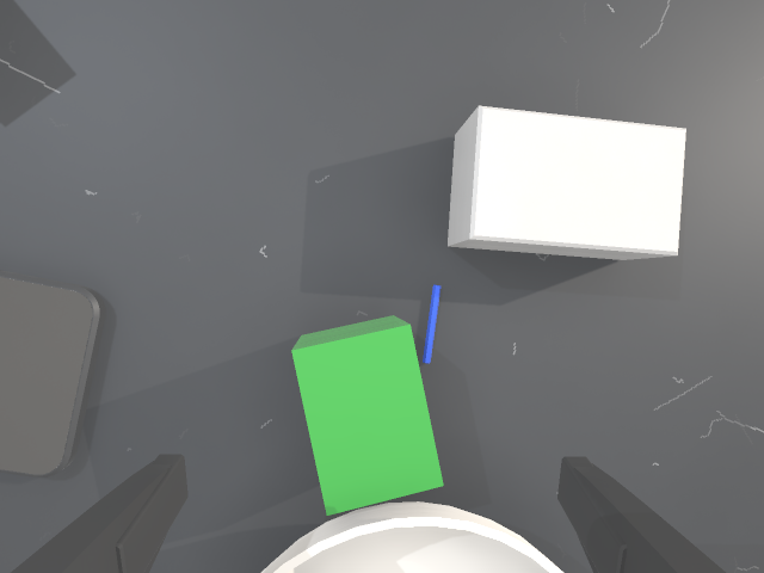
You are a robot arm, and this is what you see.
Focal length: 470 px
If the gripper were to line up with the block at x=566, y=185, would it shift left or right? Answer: right
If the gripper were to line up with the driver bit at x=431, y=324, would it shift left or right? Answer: right
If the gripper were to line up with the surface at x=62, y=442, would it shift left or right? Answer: left
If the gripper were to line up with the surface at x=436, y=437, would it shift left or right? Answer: right
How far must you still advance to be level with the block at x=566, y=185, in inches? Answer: 2.5 in
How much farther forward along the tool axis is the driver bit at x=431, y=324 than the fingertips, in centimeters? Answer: 8.0 cm
